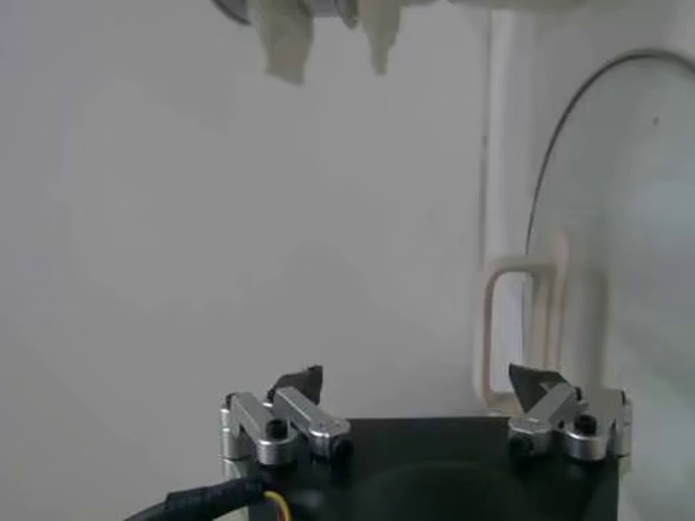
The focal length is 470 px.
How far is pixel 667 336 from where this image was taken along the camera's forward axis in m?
0.189

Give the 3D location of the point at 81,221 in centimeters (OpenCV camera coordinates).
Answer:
(-35.9, -5.3, 66.5)

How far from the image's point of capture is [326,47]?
0.594 meters

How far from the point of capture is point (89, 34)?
24.09 inches

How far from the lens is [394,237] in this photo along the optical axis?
0.628 meters

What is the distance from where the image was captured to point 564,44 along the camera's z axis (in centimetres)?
31.0

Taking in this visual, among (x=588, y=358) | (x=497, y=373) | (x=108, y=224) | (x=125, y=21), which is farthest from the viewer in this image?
(x=108, y=224)

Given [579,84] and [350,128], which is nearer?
[579,84]

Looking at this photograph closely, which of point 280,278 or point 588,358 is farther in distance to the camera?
point 280,278

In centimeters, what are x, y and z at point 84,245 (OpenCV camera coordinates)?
(-36.0, -2.0, 67.3)

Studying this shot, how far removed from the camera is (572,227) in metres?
0.285

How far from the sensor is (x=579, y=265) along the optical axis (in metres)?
0.274

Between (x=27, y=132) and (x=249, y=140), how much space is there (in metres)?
0.286

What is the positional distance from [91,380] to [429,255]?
0.528 meters

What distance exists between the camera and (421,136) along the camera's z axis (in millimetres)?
600

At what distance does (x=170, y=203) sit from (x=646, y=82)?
1.921ft

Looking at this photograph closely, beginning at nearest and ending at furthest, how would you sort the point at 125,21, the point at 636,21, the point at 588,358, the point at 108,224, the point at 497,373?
1. the point at 636,21
2. the point at 588,358
3. the point at 497,373
4. the point at 125,21
5. the point at 108,224

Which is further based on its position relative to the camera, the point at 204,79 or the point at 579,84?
the point at 204,79

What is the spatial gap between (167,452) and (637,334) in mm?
713

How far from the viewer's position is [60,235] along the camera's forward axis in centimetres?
67.2

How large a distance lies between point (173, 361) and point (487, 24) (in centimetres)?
62.8

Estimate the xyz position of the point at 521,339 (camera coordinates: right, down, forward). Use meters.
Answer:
(0.159, 0.072, 0.411)

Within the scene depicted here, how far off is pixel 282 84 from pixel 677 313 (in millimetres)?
538
